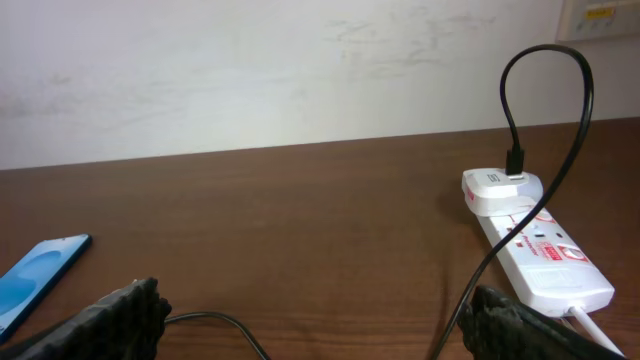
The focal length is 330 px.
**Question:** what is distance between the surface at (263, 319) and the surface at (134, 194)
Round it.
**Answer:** That's roughly 37 cm.

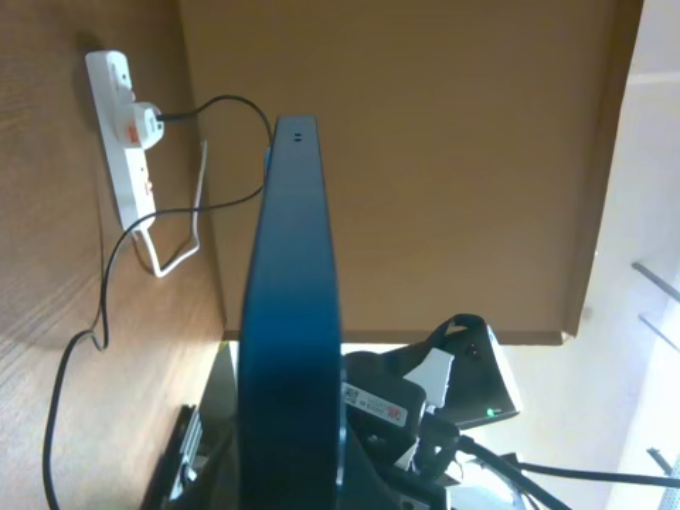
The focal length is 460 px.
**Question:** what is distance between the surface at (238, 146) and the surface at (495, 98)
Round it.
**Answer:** That's roughly 49 cm.

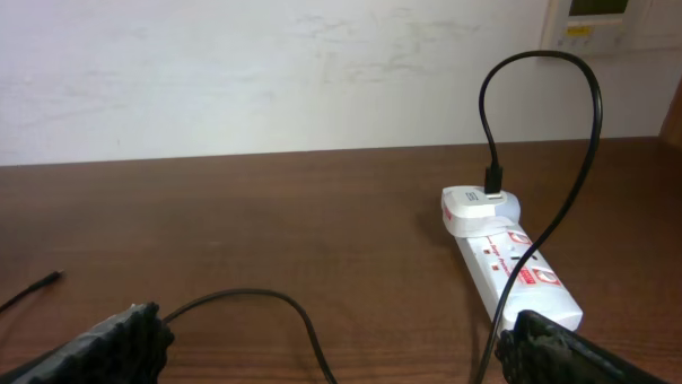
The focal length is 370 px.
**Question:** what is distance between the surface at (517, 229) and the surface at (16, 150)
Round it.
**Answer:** That's roughly 77 cm.

